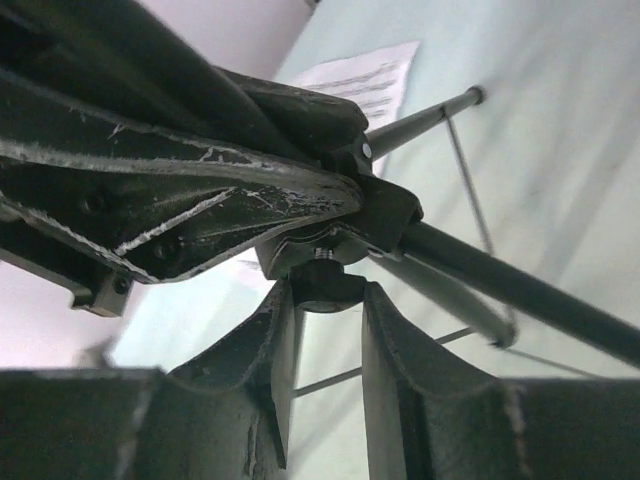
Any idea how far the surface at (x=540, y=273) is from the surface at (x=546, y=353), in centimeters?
Just about 5.9 cm.
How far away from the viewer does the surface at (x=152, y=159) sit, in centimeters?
That's 11.1 cm.
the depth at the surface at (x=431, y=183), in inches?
Approximately 16.3 in.
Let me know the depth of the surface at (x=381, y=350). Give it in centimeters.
Somewhere near 8.9 cm.
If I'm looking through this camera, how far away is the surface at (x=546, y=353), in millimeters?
It's 293 mm away.
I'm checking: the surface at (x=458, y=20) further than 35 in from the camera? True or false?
False.
